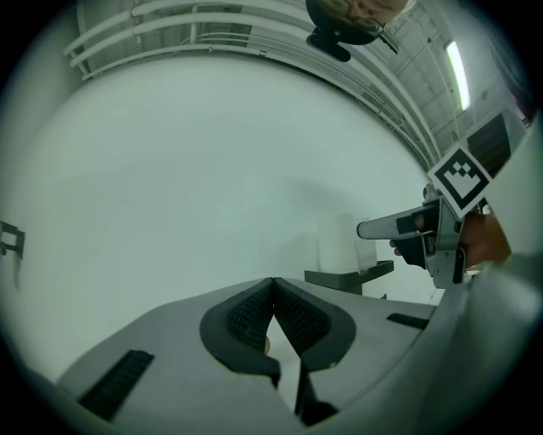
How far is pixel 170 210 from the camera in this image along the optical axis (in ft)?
0.63

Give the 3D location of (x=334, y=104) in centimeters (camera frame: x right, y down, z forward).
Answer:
(35.3, -62.5, 53.9)

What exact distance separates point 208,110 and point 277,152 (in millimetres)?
247

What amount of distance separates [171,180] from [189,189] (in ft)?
0.15

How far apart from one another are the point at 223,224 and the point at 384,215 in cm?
50.6

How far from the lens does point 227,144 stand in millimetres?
262

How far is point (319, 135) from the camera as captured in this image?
0.37 metres

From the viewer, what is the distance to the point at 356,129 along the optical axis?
49.6 centimetres

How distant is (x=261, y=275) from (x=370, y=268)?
17.7 cm

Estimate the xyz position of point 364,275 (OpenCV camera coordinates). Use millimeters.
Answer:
(136, 87, 154)

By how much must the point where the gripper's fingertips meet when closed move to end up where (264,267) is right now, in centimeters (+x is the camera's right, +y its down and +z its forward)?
(-2.1, 3.5, 10.5)

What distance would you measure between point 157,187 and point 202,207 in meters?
0.11

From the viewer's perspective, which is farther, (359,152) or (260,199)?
(359,152)

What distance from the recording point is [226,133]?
0.886 feet

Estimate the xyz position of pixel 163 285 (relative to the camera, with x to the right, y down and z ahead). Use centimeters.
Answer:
(-17.6, 11.3, 15.6)

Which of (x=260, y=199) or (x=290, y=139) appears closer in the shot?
(x=260, y=199)

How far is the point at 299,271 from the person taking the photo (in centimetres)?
23.1

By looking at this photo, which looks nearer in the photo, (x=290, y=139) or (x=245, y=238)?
(x=245, y=238)

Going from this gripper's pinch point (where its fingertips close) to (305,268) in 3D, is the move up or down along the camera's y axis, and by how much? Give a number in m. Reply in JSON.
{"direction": "down", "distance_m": 0.047}

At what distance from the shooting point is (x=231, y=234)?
0.701ft

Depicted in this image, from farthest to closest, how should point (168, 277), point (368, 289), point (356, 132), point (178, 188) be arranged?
point (356, 132) → point (368, 289) → point (178, 188) → point (168, 277)

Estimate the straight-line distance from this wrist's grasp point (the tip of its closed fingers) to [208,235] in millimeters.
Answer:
149

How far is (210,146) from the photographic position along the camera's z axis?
24.8 cm

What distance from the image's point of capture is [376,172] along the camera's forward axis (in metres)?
0.42

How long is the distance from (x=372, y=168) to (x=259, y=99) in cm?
49.9

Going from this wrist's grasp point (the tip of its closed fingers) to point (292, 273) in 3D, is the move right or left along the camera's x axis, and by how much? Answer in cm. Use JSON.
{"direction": "right", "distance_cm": 3.1}

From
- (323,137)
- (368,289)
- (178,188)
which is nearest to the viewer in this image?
(178,188)
